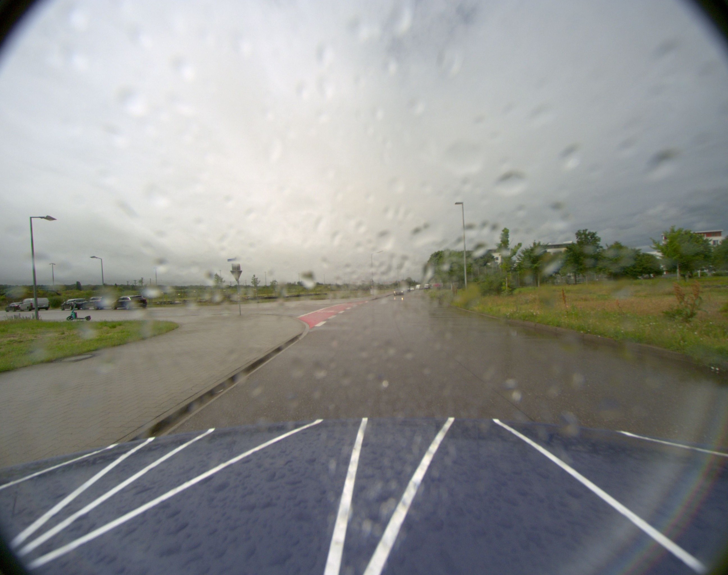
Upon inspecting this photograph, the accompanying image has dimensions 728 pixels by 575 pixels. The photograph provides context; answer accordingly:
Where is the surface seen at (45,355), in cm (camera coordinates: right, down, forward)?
(-914, 185, 729)

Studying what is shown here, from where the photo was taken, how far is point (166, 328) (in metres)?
11.3

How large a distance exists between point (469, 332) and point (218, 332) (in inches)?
380

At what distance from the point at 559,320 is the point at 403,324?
18.9 ft

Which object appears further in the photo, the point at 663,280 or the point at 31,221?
the point at 663,280

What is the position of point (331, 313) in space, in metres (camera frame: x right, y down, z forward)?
(-2.35, 1.58, 17.57)

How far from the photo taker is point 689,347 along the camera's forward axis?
519 centimetres

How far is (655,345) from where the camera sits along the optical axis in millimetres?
5704

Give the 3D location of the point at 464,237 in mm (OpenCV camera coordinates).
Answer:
(7899, -4203, 20303)

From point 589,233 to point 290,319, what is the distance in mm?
49143

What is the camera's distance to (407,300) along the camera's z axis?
30134 millimetres

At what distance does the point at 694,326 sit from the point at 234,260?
65.6 feet

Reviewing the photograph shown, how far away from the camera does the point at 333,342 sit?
808cm

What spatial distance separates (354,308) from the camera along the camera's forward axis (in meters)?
21.2

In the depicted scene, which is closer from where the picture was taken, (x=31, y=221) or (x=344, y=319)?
(x=344, y=319)

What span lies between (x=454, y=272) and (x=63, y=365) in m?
51.2

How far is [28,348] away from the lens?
846 cm

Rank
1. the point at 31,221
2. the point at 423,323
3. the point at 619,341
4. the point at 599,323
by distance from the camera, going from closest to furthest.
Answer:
the point at 619,341, the point at 599,323, the point at 423,323, the point at 31,221

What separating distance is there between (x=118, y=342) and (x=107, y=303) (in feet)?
110

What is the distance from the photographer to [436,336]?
878 centimetres

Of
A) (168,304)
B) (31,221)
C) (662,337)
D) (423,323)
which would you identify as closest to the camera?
(662,337)

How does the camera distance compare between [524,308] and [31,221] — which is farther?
[31,221]

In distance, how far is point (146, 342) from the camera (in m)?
8.30
